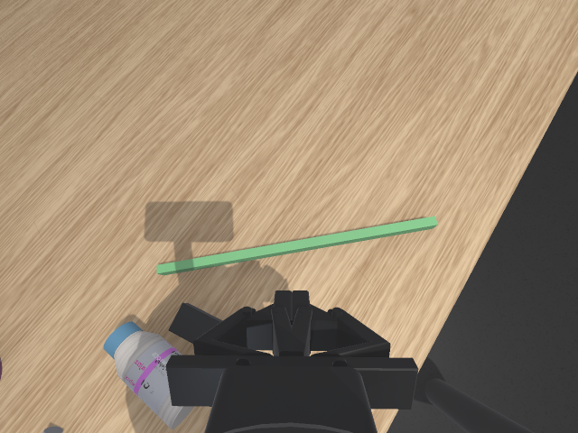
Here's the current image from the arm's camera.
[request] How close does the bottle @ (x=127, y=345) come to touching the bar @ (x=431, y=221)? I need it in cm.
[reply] approximately 4.7 centimeters
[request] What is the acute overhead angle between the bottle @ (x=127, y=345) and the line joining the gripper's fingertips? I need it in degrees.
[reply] approximately 33°
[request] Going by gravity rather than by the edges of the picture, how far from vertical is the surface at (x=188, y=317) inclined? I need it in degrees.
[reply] approximately 90°
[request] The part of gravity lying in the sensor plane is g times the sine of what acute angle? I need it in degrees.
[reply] approximately 20°
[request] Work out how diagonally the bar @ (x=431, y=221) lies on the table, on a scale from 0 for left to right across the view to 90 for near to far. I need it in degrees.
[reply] approximately 9°
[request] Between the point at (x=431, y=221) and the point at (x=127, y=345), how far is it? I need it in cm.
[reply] approximately 29.4 centimeters
